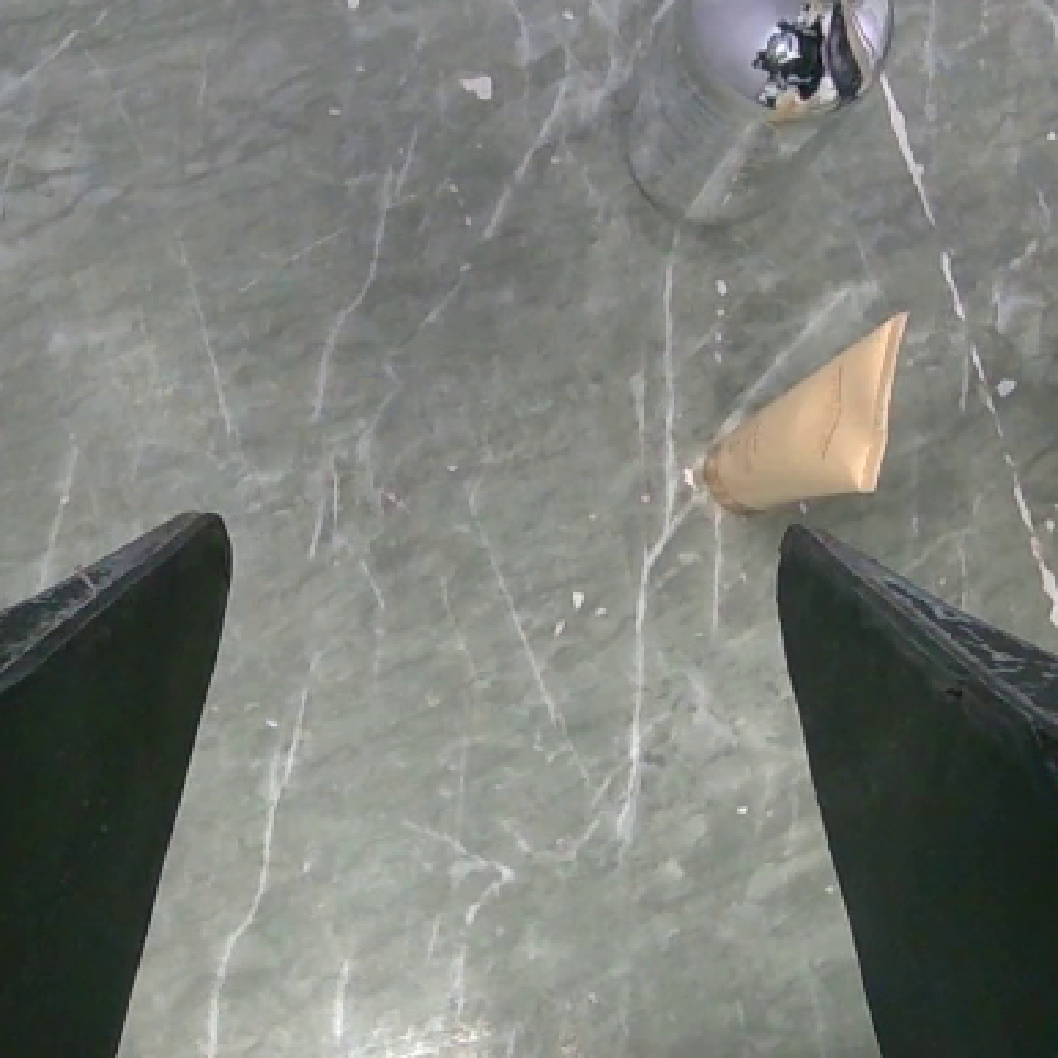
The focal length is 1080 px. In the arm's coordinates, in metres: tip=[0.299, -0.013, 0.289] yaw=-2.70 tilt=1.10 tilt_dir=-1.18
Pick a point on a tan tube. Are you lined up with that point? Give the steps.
Tan tube: at (815, 442)
Where the gripper would land, going straight down: (459, 615)
Offset right in the picture ≈ 0.105 m
Offset up in the picture ≈ 0.048 m
Picture right, in the arm's axes = (cos(yaw), sin(yaw)) = (cos(-2.70), sin(-2.70)) = (-0.904, -0.427)
Picture up, in the arm's axes = (-sin(yaw), cos(yaw)) = (0.427, -0.904)
Move = offset right · picture right + offset up · picture up = 0.105 · (-0.904, -0.427) + 0.048 · (0.427, -0.904) = (-0.074, -0.088) m
Target = tip + move = (0.299, -0.013) + (-0.074, -0.088) = (0.225, -0.101) m
Distance to move = √((-0.074)² + (-0.088)²) = 0.115 m
Lined up (within 0.02 m)? 0.115 ≥ 0.02, so no
